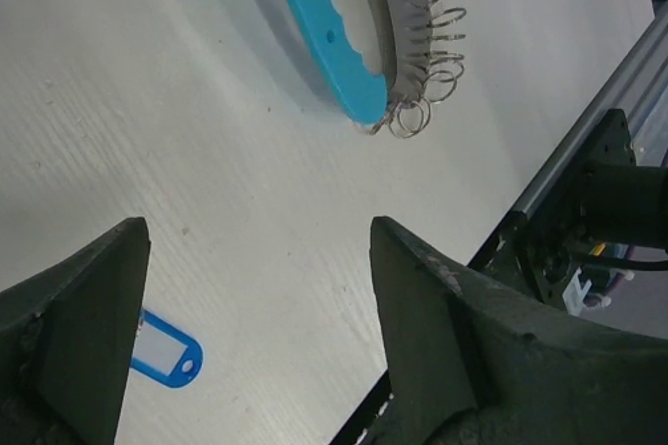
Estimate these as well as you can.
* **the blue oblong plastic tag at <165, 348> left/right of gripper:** left
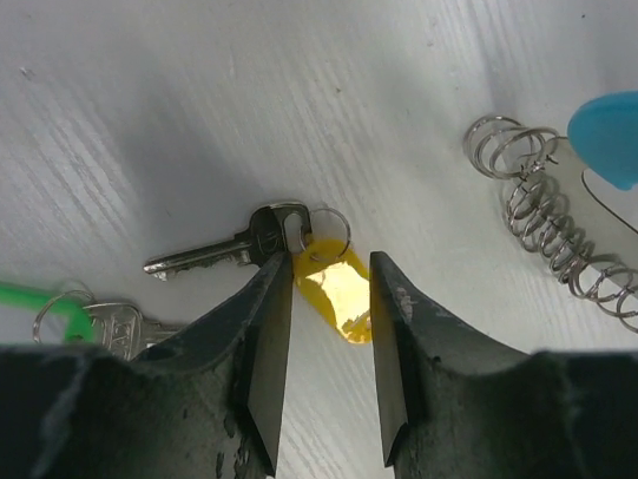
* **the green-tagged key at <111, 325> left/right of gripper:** left
